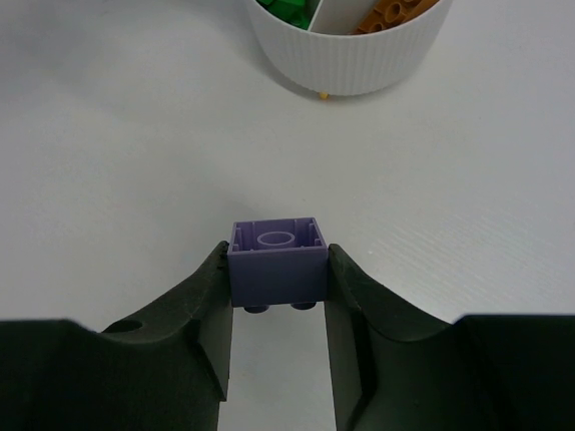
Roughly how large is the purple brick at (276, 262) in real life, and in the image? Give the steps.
True span ≈ 3.1 cm
Edges: (229, 265), (327, 259)
Span in pixels = √((327 - 229)² + (265 - 259)²) = 98 px
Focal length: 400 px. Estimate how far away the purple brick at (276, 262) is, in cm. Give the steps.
Distance = focal length × true span / span in pixels = 400 × 3.1 / 98 = 12.7 cm
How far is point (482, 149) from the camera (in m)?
0.297
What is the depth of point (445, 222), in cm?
28.6
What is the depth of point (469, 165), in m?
0.295
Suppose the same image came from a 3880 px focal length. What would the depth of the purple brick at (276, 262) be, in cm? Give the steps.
Distance = focal length × true span / span in pixels = 3880 × 3.1 / 98 = 122.7 cm
